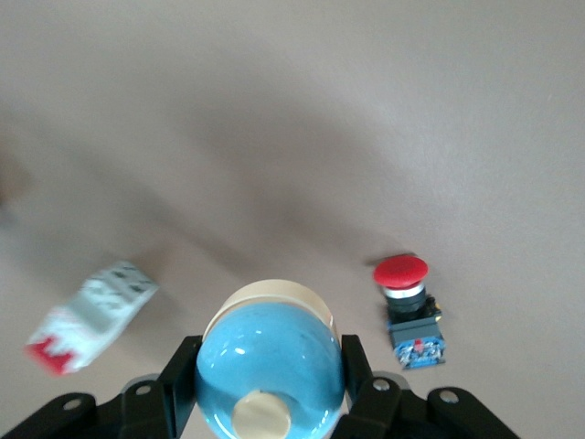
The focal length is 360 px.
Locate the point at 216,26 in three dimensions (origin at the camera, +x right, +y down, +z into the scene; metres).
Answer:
(-0.055, -0.137, 0.248)

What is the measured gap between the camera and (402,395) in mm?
110

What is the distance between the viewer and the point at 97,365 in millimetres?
335

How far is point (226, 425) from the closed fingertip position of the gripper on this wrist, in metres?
0.047

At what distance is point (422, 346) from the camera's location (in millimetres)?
253

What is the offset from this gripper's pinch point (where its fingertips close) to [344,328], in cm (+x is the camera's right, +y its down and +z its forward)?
(5.1, 2.9, 12.6)

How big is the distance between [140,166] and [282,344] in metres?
0.216

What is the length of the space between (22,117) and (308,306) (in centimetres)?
29.2

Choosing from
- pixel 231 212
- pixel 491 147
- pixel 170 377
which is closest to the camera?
pixel 170 377

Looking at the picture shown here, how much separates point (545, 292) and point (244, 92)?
26.5 cm

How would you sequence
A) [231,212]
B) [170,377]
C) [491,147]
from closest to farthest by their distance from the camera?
[170,377]
[491,147]
[231,212]

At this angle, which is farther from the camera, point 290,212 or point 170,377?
point 290,212

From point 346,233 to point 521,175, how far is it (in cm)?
12.7

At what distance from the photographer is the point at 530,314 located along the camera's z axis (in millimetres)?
264

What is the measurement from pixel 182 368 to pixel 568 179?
0.266 metres

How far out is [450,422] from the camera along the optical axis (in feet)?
0.306

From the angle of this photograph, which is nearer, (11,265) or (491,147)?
(491,147)

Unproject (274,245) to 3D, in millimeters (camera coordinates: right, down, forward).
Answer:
(-16, 19, 281)

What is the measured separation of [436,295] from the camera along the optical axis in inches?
10.69

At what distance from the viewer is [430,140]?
0.807 ft

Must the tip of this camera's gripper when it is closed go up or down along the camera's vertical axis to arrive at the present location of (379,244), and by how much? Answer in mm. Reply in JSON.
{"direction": "up", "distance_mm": 42}

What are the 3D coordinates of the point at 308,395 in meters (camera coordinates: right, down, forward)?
(0.005, 0.059, 0.119)

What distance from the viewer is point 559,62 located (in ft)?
0.734

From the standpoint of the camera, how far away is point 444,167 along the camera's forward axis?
24.9cm

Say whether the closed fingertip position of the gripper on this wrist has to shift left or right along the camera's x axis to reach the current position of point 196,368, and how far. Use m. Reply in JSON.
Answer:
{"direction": "left", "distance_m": 0.026}

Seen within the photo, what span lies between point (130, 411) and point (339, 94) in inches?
8.64

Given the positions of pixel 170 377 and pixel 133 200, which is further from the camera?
pixel 133 200
